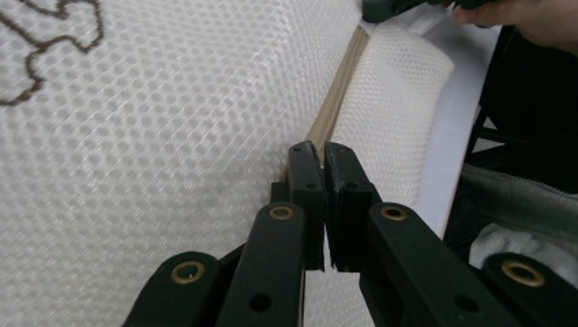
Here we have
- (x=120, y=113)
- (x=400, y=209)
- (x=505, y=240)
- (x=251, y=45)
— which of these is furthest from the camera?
(x=505, y=240)

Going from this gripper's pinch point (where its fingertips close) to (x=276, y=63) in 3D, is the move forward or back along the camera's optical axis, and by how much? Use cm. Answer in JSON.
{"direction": "forward", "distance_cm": 4.1}

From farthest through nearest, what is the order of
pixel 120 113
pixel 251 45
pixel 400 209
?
pixel 251 45, pixel 120 113, pixel 400 209

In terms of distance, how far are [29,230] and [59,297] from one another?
0.070 feet

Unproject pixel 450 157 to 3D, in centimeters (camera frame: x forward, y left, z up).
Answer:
(22.8, -12.5, 0.5)

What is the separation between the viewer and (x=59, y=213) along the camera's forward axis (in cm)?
8.8

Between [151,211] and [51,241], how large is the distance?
0.093ft

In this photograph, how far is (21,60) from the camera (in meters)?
0.104

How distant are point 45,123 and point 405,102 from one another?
0.642 ft

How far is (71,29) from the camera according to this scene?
0.373 feet

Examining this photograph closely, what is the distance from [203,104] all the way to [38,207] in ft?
0.202

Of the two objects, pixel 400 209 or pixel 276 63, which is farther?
pixel 276 63

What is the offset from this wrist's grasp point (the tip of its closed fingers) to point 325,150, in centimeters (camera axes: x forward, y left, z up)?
(0.5, -0.4, 0.7)

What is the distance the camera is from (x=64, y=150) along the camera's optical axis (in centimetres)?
9.8

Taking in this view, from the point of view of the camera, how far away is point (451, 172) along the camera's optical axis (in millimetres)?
225

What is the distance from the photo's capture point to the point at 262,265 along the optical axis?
0.058 metres

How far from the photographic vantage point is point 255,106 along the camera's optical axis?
0.140 m

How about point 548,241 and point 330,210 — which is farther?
point 548,241

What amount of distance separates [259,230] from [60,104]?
9.4cm

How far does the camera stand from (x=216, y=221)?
0.386ft

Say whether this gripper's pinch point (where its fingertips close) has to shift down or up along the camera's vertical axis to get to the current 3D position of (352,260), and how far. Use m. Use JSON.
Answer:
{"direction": "down", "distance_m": 0.027}

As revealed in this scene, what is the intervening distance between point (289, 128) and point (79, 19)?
3.84 inches

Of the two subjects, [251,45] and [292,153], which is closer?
[292,153]

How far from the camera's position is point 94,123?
96 millimetres

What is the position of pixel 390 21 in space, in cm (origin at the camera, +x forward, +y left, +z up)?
(21.7, -7.5, 10.5)

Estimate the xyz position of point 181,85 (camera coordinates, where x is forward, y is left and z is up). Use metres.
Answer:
(0.113, 0.041, 0.030)

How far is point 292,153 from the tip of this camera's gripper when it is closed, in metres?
0.010
